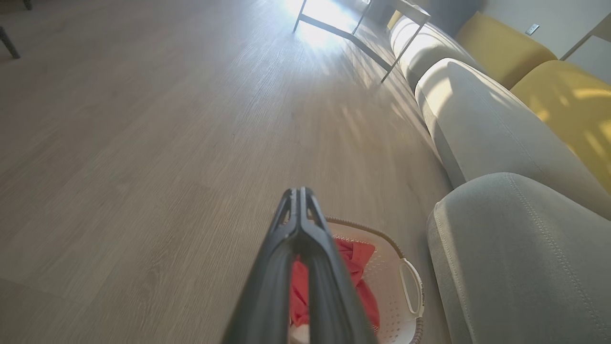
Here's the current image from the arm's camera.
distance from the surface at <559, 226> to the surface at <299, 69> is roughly 114.8 cm
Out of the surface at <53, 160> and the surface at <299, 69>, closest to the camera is the surface at <53, 160>.
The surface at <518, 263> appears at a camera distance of 46.3 cm.
